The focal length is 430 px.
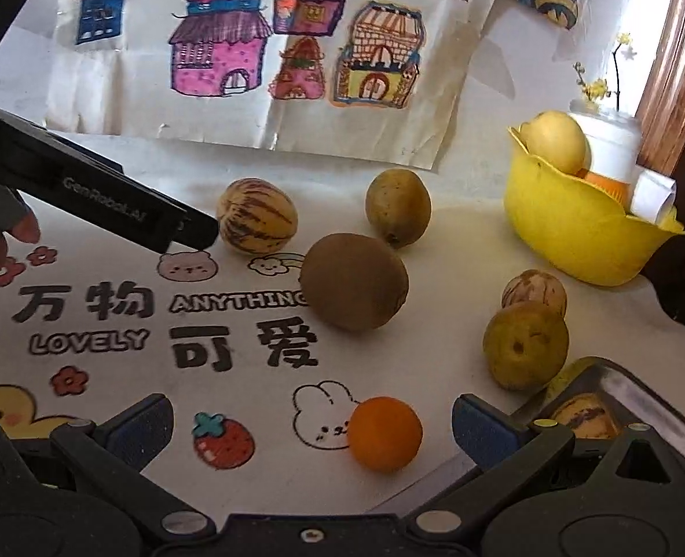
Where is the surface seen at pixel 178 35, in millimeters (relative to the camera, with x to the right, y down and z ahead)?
(-121, -186, 275)

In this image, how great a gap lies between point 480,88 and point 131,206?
37.8cm

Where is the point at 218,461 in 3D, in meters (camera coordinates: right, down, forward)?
(-0.050, 0.075, 0.162)

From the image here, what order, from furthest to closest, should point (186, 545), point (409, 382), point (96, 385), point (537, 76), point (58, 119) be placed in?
point (537, 76)
point (58, 119)
point (409, 382)
point (96, 385)
point (186, 545)

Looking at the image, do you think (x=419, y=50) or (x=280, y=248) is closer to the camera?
(x=280, y=248)

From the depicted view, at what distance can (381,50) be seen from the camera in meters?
0.340

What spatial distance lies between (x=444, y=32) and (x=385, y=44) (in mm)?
62

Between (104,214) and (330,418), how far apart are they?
13.4 centimetres

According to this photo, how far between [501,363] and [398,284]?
71 millimetres

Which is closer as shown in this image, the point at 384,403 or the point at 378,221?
the point at 384,403

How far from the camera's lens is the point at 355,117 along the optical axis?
369mm

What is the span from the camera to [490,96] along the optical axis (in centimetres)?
41.1

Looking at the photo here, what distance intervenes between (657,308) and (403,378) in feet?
1.164

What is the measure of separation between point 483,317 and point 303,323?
13.1 cm

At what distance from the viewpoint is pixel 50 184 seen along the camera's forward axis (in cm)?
12.6

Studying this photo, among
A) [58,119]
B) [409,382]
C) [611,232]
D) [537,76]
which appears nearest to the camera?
[409,382]

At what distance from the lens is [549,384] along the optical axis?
237mm

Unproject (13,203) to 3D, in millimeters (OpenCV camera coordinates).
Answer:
(-136, -33, 141)

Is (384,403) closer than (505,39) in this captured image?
Yes

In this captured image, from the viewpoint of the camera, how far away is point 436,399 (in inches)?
8.70

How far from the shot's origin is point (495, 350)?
0.226m

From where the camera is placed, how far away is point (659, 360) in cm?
30.7

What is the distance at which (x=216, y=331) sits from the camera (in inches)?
8.74
